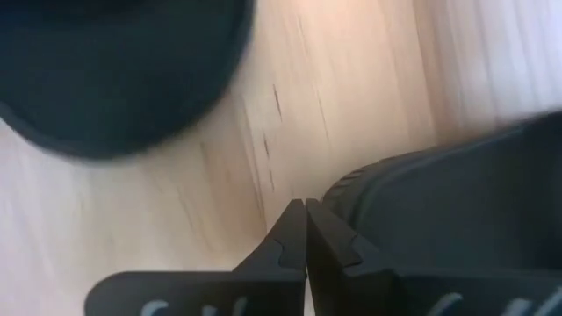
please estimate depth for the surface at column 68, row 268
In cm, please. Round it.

11

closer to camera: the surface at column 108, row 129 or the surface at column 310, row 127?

surface at column 108, row 129

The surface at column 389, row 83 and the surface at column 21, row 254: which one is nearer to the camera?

surface at column 21, row 254

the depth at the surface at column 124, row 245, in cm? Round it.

12

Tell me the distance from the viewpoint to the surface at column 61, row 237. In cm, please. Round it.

11

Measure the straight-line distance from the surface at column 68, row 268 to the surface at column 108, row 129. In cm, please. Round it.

6

